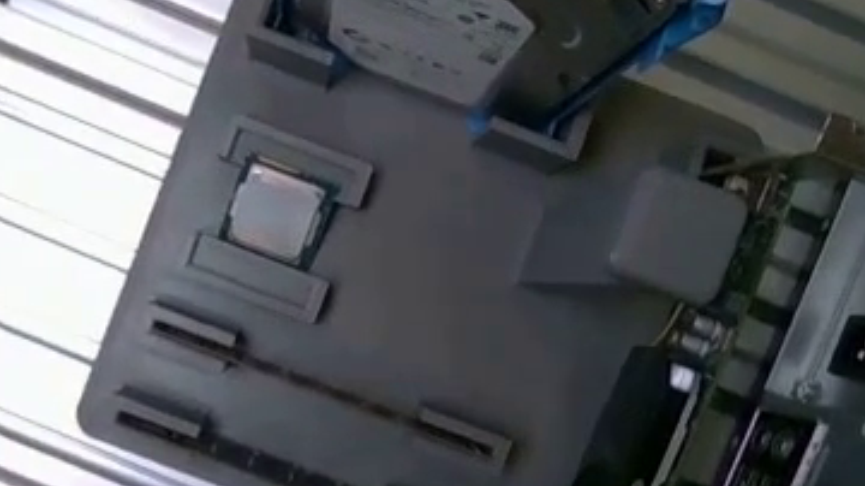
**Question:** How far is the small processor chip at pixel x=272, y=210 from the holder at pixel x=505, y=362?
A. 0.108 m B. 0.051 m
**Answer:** A.

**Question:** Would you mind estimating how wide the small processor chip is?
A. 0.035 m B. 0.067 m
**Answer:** A.

